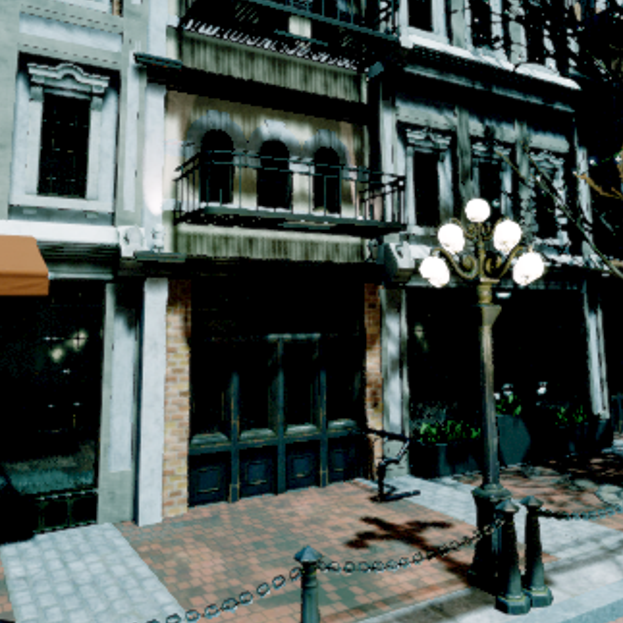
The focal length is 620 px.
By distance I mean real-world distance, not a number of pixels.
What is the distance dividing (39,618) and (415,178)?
329 inches

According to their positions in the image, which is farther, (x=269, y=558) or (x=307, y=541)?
(x=307, y=541)

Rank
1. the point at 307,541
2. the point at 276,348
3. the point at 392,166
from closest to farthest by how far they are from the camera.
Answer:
the point at 307,541, the point at 276,348, the point at 392,166

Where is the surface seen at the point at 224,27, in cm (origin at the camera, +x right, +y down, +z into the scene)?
(-140, -460, 946)

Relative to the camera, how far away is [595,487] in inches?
379

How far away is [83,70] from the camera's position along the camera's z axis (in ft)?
26.9

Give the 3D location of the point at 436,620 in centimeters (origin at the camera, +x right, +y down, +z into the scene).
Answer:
(105, 252, 554)

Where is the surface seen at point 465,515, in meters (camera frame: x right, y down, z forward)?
(1.98, 2.54, 8.27)

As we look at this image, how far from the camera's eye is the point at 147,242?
336 inches

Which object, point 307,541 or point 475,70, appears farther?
point 475,70

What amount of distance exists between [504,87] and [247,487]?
28.2 feet

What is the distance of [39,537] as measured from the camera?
7741mm

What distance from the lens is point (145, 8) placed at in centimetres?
841

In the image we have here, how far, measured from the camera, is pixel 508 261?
5881 mm

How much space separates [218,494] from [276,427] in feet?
3.99

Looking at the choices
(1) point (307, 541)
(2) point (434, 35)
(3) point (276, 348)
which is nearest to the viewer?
(1) point (307, 541)

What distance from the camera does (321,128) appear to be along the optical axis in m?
10.1

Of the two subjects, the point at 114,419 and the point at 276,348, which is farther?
the point at 276,348

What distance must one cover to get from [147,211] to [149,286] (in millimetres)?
1118

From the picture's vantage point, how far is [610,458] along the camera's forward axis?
37.8 feet

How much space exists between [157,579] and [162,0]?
24.7ft

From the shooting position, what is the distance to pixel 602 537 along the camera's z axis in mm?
7432

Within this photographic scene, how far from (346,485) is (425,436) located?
1.45m
